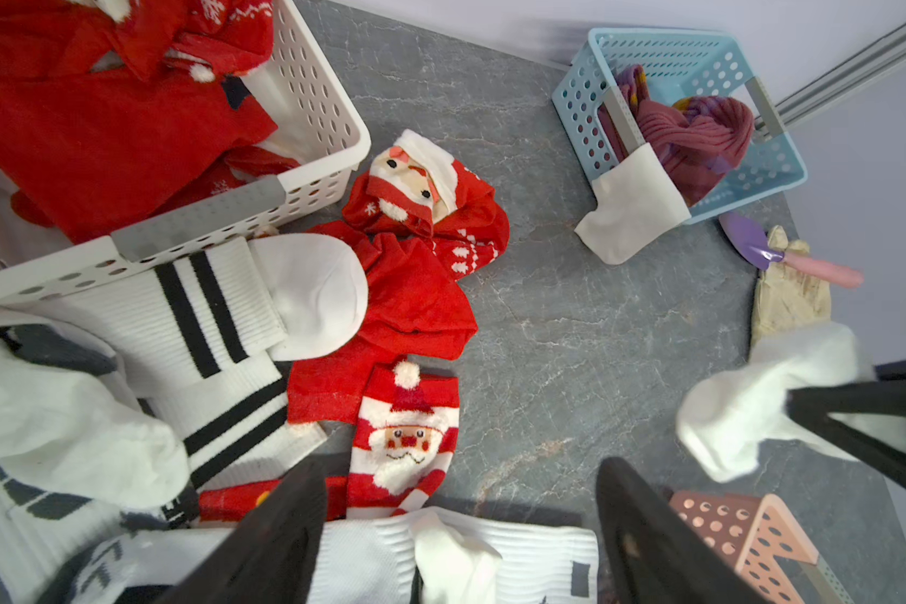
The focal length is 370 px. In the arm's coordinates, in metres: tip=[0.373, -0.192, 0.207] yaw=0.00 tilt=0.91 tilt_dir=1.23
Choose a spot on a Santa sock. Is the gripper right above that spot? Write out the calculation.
Santa sock: at (403, 447)
Going straight down, the gripper lands at: (351, 447)
Gap right in the image ≈ 0.036 m
Gap up in the image ≈ -0.001 m
Image right, in the arm's axes = (cos(yaw), sin(yaw)) = (cos(0.00), sin(0.00)) = (1.000, 0.000)
Image up, in the arm's axes = (-sin(yaw), cos(yaw)) = (0.000, 1.000)
Move = gap right × image right + gap up × image up = 0.036 × (1.000, 0.000) + (-0.001) × (0.000, 1.000) = (0.036, -0.001) m
Goal = tip + move = (0.373, -0.192) + (0.036, -0.001) = (0.409, -0.193) m
Distance to move = √(0.036² + (-0.001)²) = 0.036 m
Lined up (within 0.02 m)? 0.036 ≥ 0.02, so no
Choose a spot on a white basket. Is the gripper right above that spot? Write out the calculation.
White basket: at (295, 83)
Going straight down, the gripper lands at: (351, 447)
Gap right in the image ≈ -0.069 m
Gap up in the image ≈ 0.243 m
Image right, in the arm's axes = (cos(yaw), sin(yaw)) = (cos(0.00), sin(0.00)) = (1.000, 0.000)
Image up, in the arm's axes = (-sin(yaw), cos(yaw)) = (0.000, 1.000)
Move = gap right × image right + gap up × image up = -0.069 × (1.000, 0.000) + 0.243 × (0.000, 1.000) = (-0.069, 0.243) m
Goal = tip + move = (0.373, -0.192) + (-0.069, 0.243) = (0.304, 0.051) m
Distance to move = √((-0.069)² + 0.243²) = 0.253 m
Lined up (within 0.02 m)? 0.253 ≥ 0.02, so no
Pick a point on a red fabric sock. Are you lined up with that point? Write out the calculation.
Red fabric sock: at (418, 318)
Going straight down, the gripper lands at: (351, 447)
Gap right in the image ≈ 0.038 m
Gap up in the image ≈ 0.081 m
Image right, in the arm's axes = (cos(yaw), sin(yaw)) = (cos(0.00), sin(0.00)) = (1.000, 0.000)
Image up, in the arm's axes = (-sin(yaw), cos(yaw)) = (0.000, 1.000)
Move = gap right × image right + gap up × image up = 0.038 × (1.000, 0.000) + 0.081 × (0.000, 1.000) = (0.038, 0.081) m
Goal = tip + move = (0.373, -0.192) + (0.038, 0.081) = (0.411, -0.111) m
Distance to move = √(0.038² + 0.081²) = 0.089 m
Lined up (within 0.02 m)? 0.089 ≥ 0.02, so no
